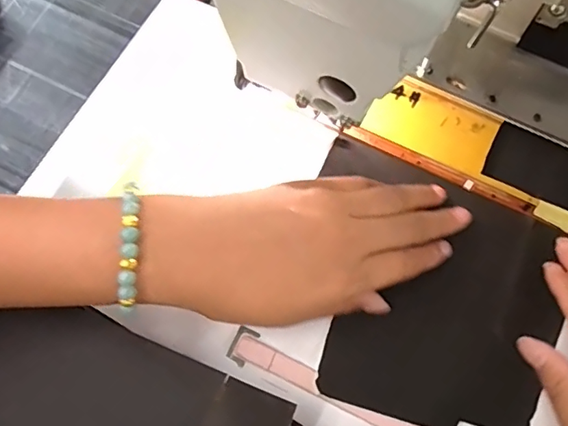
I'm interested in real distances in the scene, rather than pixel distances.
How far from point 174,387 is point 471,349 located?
165 millimetres

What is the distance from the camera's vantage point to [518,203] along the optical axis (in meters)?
0.310

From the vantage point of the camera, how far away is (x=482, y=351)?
283mm

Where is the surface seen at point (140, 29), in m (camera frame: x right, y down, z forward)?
(-0.098, -0.126, 0.360)

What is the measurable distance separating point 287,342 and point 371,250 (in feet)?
0.259

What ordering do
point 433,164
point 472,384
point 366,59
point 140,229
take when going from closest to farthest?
point 366,59 < point 140,229 < point 472,384 < point 433,164

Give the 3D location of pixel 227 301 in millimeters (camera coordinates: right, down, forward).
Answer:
(-27, 44, 253)

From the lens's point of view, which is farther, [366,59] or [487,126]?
[487,126]

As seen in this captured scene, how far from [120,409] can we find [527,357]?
21.6cm

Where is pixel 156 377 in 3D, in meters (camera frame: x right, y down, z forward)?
(-0.064, 0.083, 0.259)

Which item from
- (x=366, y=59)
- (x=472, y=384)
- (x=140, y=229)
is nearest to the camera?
(x=366, y=59)

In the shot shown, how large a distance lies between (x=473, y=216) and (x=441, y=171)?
35 millimetres

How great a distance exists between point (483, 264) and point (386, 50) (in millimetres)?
169

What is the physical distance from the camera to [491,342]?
0.283 metres

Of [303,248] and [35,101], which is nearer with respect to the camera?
[303,248]

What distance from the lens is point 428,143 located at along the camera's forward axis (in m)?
0.323

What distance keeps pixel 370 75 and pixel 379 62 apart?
14 mm

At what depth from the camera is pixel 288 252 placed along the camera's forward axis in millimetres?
253

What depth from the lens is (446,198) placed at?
0.308 m

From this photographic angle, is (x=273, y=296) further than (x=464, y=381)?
No

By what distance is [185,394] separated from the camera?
25.5 cm

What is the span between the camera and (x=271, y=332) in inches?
11.68

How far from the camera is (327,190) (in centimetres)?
27.0
